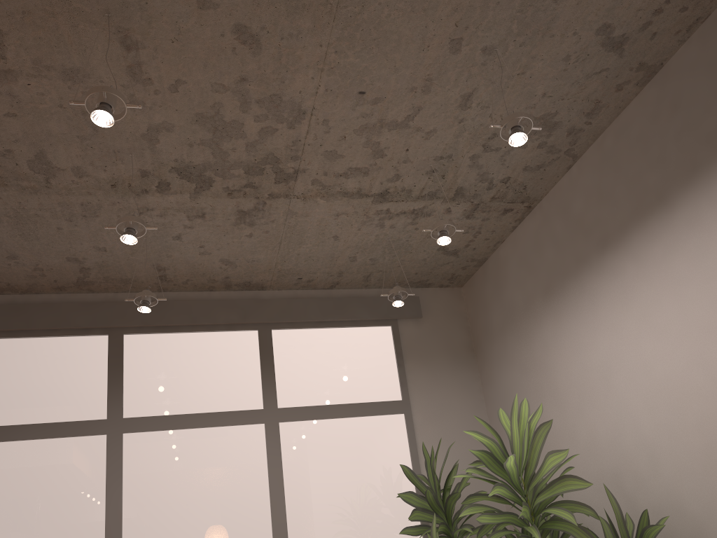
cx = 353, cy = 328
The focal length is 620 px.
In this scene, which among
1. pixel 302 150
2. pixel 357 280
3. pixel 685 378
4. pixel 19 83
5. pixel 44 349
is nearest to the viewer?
pixel 19 83

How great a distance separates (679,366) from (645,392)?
0.26 m

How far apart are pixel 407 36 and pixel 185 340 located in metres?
2.65

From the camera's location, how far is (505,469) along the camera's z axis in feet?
9.08

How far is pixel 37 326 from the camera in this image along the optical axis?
4.11m

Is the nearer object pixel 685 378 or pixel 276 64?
pixel 276 64

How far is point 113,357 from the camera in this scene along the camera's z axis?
4.19m

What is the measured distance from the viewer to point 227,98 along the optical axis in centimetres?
269

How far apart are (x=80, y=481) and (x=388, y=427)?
2066 millimetres

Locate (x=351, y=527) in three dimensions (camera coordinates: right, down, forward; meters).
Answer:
(-0.02, 1.33, 4.14)

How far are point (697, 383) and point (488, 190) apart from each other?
160cm

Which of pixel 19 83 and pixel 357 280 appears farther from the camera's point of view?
pixel 357 280

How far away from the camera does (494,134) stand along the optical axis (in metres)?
3.17

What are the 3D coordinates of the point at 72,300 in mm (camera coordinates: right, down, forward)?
(-1948, -200, 4276)

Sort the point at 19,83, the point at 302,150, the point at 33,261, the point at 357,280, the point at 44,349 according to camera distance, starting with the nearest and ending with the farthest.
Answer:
the point at 19,83 → the point at 302,150 → the point at 33,261 → the point at 44,349 → the point at 357,280

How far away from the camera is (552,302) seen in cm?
377

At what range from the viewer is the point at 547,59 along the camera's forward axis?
2.70 meters

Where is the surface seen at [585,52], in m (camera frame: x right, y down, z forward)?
(1.01, -1.21, 2.69)

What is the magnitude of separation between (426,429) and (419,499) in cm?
78

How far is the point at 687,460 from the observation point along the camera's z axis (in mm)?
2773

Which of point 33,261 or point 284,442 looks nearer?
point 33,261

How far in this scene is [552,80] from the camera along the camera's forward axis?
2835mm

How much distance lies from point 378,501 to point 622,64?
2980 millimetres
